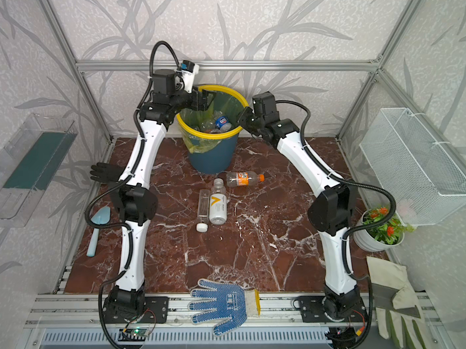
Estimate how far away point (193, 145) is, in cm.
93.1
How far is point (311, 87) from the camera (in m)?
1.080
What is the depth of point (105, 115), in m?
1.178
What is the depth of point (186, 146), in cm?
92.4
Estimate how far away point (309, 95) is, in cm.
111.3
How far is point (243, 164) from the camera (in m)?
1.136
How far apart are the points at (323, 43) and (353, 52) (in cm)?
13.5
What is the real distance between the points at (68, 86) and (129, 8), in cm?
38.5
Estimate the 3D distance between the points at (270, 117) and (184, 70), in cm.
29.7
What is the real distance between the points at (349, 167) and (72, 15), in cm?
130.6
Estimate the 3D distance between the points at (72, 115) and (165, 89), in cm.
54.5
